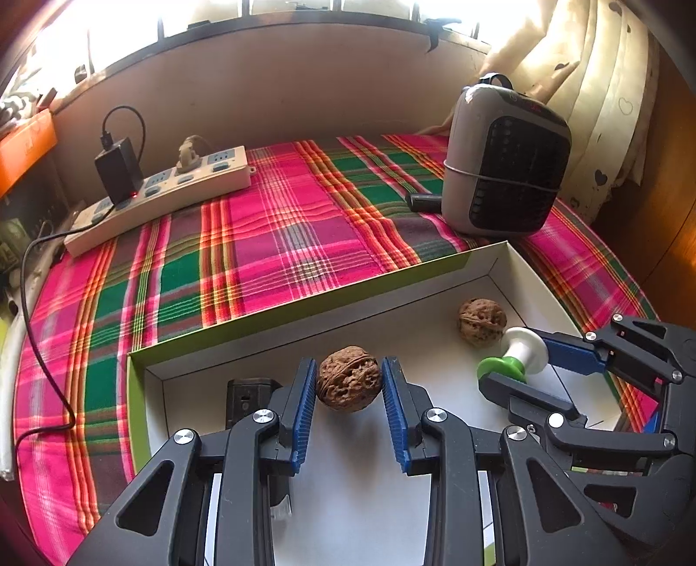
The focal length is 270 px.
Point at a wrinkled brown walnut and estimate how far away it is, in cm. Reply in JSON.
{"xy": [349, 378], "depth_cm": 10.6}
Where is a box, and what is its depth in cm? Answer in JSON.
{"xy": [305, 305], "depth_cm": 12.8}
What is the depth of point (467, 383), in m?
0.14
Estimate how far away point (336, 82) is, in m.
0.33
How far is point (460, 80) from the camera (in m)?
0.35
